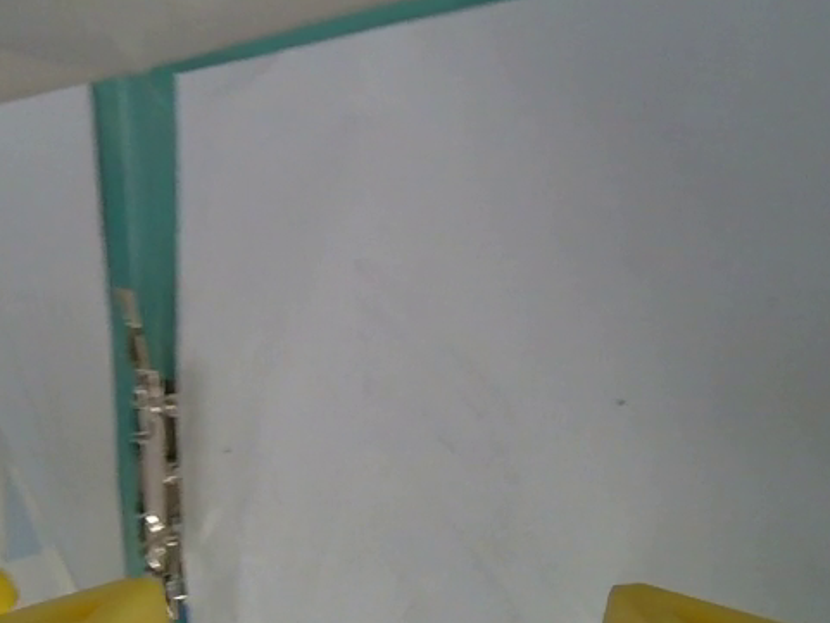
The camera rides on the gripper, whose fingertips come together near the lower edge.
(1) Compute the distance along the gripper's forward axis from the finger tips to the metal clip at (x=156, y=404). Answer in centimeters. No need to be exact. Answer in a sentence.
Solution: The approach-axis offset between the TCP and the metal clip at (x=156, y=404) is 13 cm.
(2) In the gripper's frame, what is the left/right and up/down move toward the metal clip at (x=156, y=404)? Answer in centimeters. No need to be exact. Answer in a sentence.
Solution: In the end effector's frame, pointing the fingers straight at the metal clip at (x=156, y=404) calls for a shift of 8 cm to the left and 4 cm down.
